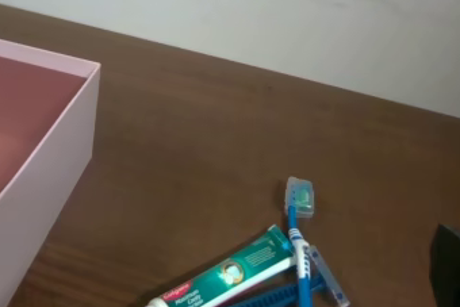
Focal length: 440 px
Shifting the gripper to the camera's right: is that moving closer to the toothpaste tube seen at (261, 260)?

Yes

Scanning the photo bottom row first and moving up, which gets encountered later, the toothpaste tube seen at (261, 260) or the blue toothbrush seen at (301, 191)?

The blue toothbrush

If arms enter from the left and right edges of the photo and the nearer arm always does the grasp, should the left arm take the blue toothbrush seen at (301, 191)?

No

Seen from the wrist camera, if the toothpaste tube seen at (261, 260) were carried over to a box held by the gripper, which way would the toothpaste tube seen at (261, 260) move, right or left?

Left

